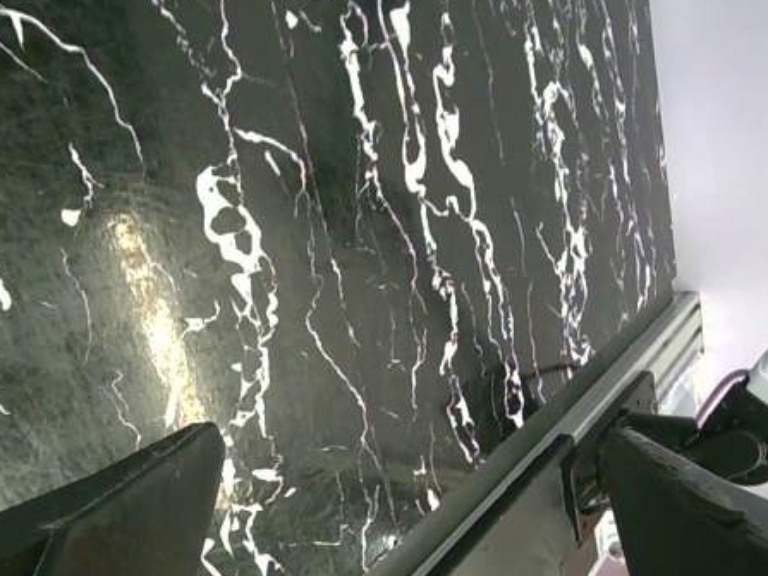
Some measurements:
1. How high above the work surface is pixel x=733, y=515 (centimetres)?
About 20.0 cm
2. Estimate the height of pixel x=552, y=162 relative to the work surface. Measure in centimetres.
About 0.0 cm
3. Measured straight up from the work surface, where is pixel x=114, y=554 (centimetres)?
About 12.8 cm
